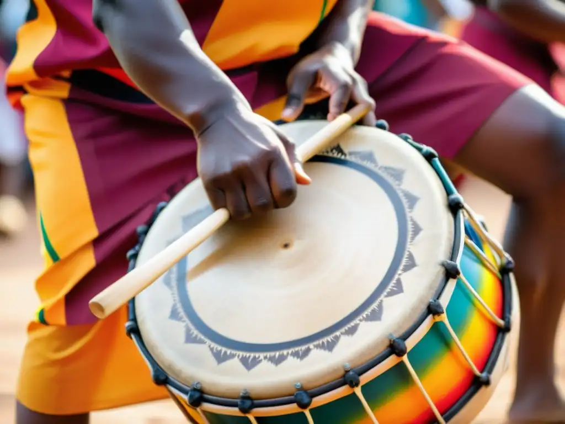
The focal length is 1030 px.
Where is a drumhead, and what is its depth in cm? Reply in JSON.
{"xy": [300, 273], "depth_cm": 107.9}
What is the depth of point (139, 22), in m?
1.151
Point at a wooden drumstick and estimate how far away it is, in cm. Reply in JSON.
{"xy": [204, 229], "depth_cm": 108.2}
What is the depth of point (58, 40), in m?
1.342
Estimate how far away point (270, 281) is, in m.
1.083
